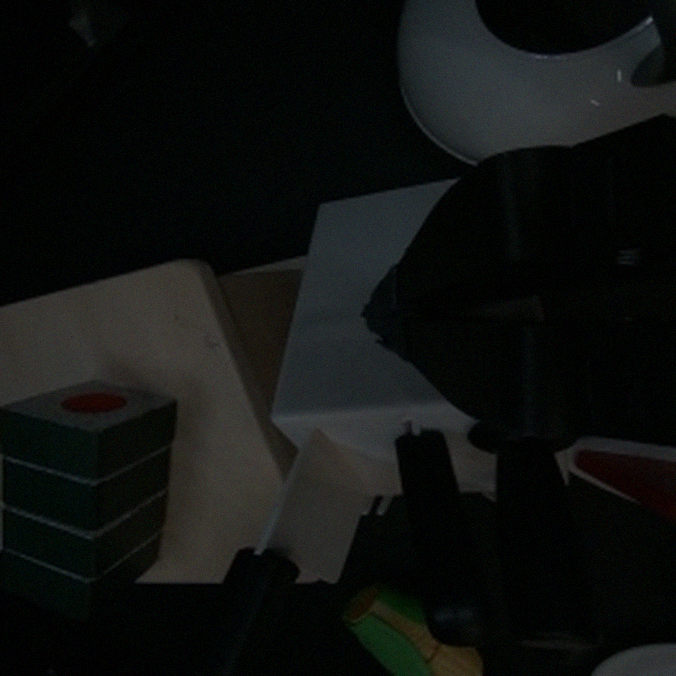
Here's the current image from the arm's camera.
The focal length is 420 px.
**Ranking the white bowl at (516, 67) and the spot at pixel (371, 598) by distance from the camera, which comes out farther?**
The spot at pixel (371, 598) is farther.

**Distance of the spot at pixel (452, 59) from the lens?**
Somewhere near 17.5 cm.

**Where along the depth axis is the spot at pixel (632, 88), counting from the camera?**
The depth is 16.1 cm.

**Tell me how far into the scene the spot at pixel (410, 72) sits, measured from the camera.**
The camera is 19.5 cm from the spot at pixel (410, 72).

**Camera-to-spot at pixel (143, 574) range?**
Around 20.3 cm.

